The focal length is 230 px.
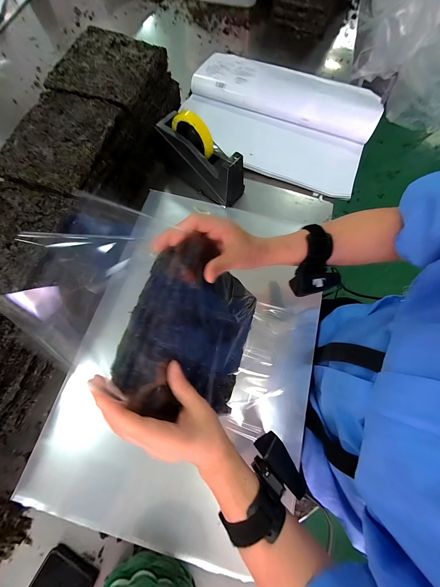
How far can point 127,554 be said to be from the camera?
12.74 inches

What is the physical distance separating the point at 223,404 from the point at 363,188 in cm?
140.8

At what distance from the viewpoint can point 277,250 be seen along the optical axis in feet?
1.02

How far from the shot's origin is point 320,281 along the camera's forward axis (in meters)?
0.32

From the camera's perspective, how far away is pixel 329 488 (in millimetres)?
343

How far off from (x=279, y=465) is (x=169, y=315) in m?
0.22

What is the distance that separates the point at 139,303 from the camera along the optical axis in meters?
0.27

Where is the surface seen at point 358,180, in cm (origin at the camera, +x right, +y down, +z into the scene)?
(76.3, -61.7, 124.6)

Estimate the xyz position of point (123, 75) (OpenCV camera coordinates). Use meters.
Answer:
(-0.194, -0.437, 0.456)

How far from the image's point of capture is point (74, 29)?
0.72 metres

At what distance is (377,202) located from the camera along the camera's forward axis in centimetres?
124.2

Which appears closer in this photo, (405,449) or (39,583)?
(405,449)

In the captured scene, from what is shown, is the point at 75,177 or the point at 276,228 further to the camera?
the point at 276,228

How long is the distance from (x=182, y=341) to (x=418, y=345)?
23.0 centimetres

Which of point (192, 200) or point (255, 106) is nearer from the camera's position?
point (192, 200)

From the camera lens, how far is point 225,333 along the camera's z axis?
0.33 metres

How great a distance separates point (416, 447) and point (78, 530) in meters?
0.45

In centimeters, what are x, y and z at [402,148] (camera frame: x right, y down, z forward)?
(109.4, -86.5, 135.9)

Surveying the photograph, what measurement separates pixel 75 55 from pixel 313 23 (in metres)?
0.70

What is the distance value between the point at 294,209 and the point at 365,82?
1.29 meters

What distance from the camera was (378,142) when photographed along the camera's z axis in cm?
132.6

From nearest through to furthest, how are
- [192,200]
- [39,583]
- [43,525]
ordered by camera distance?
[39,583], [43,525], [192,200]

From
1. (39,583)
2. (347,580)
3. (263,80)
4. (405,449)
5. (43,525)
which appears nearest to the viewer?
(405,449)
